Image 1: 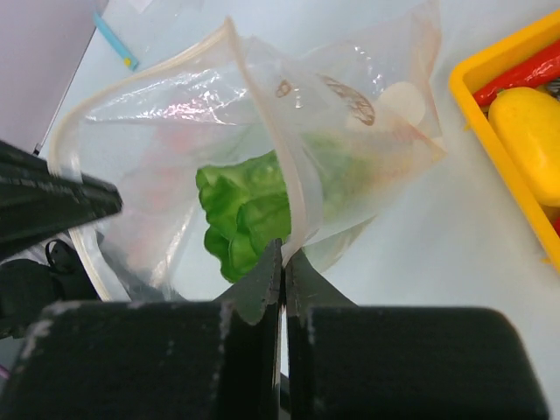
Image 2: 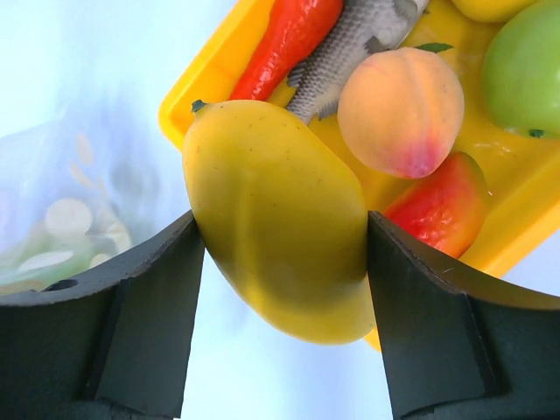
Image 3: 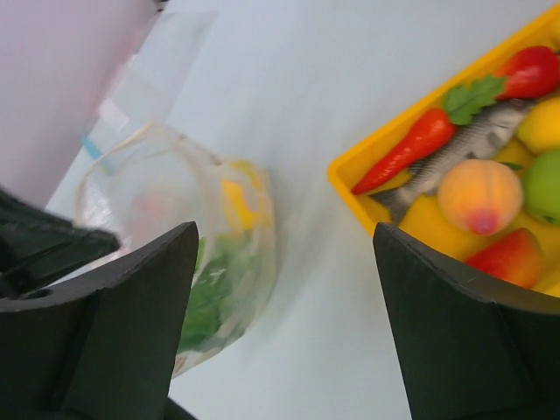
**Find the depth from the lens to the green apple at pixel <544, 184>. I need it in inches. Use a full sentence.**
The camera sees the green apple at pixel <544, 184> at a depth of 12.9 inches.

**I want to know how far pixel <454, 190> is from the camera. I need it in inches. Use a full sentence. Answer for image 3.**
By my estimate, pixel <454, 190> is 13.7 inches from the camera.

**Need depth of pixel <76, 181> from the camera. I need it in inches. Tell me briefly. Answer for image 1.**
From the lens, pixel <76, 181> is about 7.0 inches away.

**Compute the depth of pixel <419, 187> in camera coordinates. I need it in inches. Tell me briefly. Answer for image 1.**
Pixel <419, 187> lies at roughly 15.5 inches from the camera.

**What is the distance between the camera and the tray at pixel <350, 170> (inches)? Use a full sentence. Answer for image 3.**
The estimated depth of the tray at pixel <350, 170> from the camera is 16.6 inches.

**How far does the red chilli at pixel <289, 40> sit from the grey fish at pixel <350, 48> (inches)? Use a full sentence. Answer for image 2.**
In the real scene, the grey fish at pixel <350, 48> and the red chilli at pixel <289, 40> are separated by 1.7 inches, point to point.

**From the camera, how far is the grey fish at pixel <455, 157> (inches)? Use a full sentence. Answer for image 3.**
The image puts the grey fish at pixel <455, 157> at a depth of 15.1 inches.

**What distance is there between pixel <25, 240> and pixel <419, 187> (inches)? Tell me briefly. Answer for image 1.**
The distance separating pixel <25, 240> and pixel <419, 187> is roughly 14.5 inches.

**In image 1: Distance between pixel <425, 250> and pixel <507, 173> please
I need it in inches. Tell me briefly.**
The 3D distance between pixel <425, 250> and pixel <507, 173> comes to 4.6 inches.

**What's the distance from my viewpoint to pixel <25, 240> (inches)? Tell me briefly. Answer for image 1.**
The depth of pixel <25, 240> is 7.0 inches.

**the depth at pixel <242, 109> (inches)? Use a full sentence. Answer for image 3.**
The estimated depth of pixel <242, 109> from the camera is 23.2 inches.

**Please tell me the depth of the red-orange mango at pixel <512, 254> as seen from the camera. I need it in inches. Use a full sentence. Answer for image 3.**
The camera is separated from the red-orange mango at pixel <512, 254> by 12.7 inches.

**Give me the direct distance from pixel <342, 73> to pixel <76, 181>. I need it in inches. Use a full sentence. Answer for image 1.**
Measured point to point, pixel <342, 73> and pixel <76, 181> are 13.5 inches apart.

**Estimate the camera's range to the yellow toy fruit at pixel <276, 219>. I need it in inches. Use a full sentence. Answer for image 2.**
The camera sees the yellow toy fruit at pixel <276, 219> at a depth of 4.4 inches.

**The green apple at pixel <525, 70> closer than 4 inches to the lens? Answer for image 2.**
No.

